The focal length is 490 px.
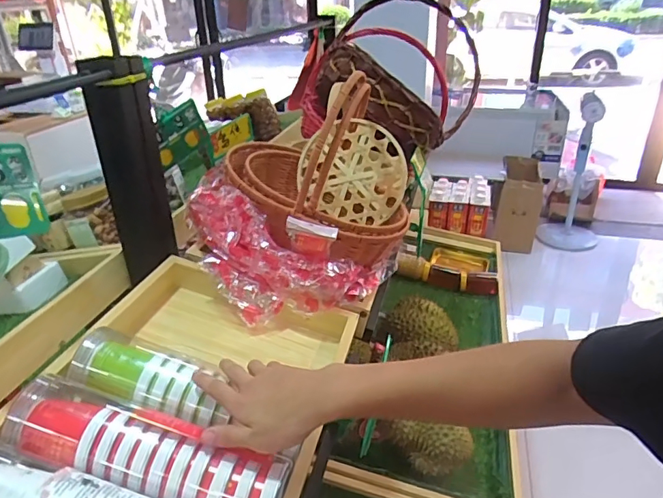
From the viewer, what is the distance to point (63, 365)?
0.570m

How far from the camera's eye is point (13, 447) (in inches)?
18.61

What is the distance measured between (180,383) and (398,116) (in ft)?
2.590

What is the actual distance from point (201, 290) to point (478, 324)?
37.22 inches

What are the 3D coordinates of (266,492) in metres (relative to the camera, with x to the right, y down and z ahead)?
(-0.063, 0.236, 0.479)

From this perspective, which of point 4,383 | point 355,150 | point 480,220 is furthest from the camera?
point 480,220

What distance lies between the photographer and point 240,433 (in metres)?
0.476

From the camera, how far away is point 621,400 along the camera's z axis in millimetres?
390

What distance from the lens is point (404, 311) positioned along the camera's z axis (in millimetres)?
1274

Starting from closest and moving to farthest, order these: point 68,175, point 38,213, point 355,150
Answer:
1. point 38,213
2. point 355,150
3. point 68,175

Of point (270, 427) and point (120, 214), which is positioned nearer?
point (270, 427)

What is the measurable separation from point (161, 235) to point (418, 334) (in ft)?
2.245

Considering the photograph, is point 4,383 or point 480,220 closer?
point 4,383

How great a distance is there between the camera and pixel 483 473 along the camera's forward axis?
100.3cm

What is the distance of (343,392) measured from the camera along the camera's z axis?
46.3 cm

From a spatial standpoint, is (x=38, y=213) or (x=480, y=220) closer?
(x=38, y=213)

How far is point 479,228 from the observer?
6.370 feet

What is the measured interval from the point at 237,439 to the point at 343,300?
0.328 metres

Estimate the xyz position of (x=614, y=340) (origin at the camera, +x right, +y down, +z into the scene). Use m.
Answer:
(0.234, 0.075, 0.407)

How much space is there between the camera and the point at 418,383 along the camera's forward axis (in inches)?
18.32

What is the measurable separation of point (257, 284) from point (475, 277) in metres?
1.000

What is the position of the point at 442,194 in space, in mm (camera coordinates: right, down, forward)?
(423, -209, 1883)

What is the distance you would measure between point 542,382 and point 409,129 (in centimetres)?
80.5
